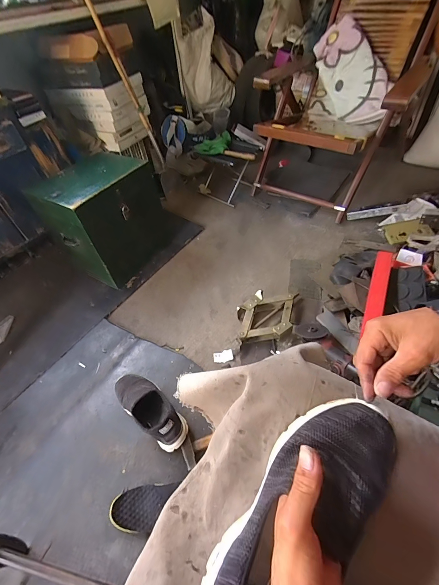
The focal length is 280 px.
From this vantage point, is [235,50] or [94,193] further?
[235,50]

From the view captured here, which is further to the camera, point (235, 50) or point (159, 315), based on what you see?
point (235, 50)

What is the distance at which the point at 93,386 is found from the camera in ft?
2.710

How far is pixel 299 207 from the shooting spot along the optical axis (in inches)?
48.22

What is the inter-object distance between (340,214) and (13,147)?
1.220 meters

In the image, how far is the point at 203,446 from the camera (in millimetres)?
678

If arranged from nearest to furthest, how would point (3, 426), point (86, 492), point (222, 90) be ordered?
1. point (86, 492)
2. point (3, 426)
3. point (222, 90)

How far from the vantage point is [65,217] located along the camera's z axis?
872 mm

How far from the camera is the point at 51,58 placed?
1.015 metres

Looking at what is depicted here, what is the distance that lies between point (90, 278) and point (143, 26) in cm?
96.8

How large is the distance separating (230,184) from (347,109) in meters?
0.543

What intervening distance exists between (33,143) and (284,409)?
1.221 meters

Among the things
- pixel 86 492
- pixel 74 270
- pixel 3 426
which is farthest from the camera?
pixel 74 270

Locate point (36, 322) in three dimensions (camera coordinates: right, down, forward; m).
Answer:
(-0.668, 0.111, 1.001)

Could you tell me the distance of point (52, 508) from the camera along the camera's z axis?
0.616m

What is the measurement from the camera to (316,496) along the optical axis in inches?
9.13

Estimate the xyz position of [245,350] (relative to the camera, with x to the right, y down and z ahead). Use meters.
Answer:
(0.079, 0.181, 0.863)

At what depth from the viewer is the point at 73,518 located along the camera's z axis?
23.76 inches

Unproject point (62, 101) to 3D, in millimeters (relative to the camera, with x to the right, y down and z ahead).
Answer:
(-643, -784, 1130)

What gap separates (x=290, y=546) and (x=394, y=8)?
1.000 m

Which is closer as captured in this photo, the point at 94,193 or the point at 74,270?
the point at 94,193

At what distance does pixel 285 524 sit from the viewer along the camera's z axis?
0.223 meters

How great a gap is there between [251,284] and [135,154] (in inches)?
37.05
